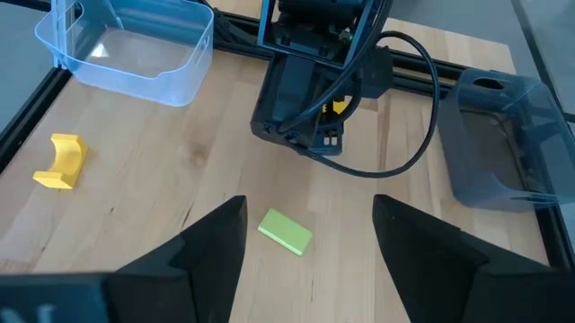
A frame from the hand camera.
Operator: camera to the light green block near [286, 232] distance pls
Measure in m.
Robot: ~0.351 m
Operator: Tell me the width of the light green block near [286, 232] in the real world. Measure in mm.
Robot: ~31 mm
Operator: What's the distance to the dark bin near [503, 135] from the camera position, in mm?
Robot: ~483 mm
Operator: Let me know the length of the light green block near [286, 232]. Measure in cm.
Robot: ~6.2 cm
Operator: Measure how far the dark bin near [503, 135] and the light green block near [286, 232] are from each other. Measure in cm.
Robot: ~40.9 cm
